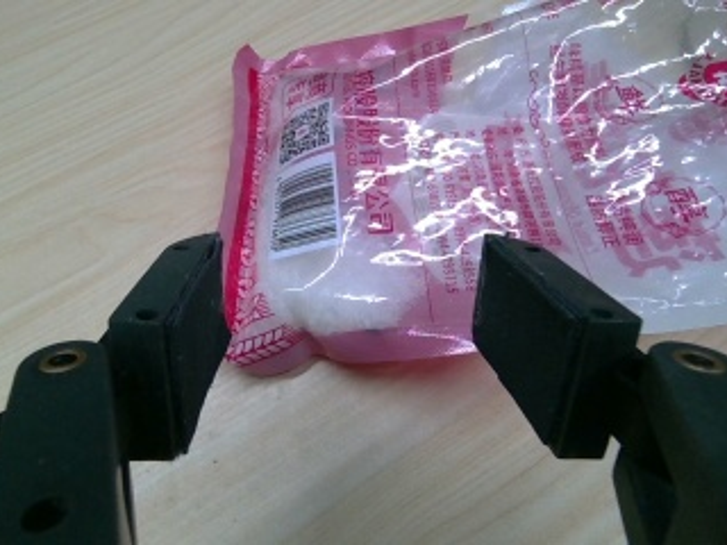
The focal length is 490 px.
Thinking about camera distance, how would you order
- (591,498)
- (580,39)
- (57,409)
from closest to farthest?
(57,409) → (591,498) → (580,39)

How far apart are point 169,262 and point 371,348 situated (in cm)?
7.4

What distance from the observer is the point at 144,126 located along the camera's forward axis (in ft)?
0.745

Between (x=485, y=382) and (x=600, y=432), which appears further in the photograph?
(x=485, y=382)

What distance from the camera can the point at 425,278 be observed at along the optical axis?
0.143 m

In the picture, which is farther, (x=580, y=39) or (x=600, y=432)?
(x=580, y=39)

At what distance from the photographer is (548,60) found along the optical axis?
167 mm

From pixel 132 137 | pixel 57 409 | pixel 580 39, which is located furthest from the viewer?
pixel 132 137

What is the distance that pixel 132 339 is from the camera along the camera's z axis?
70 mm

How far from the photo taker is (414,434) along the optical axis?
147 mm

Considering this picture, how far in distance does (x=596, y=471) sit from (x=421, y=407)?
0.162ft

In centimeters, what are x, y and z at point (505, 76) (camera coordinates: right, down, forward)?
(4.7, -6.6, 16.9)

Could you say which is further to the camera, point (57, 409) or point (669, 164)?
point (669, 164)

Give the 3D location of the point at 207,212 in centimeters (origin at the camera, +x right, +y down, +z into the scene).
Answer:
(-6.4, -2.5, 19.6)

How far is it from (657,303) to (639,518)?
8.9 centimetres

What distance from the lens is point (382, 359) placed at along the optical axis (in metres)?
0.149

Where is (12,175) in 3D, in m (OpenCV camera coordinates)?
(-0.163, -0.045, 0.214)

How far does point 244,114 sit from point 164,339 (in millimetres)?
155

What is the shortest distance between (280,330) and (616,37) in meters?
0.143

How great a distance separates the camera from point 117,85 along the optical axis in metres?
0.246

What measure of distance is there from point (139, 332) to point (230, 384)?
9.2cm

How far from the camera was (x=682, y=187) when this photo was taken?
14.8 cm

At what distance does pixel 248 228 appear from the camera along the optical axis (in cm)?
17.0
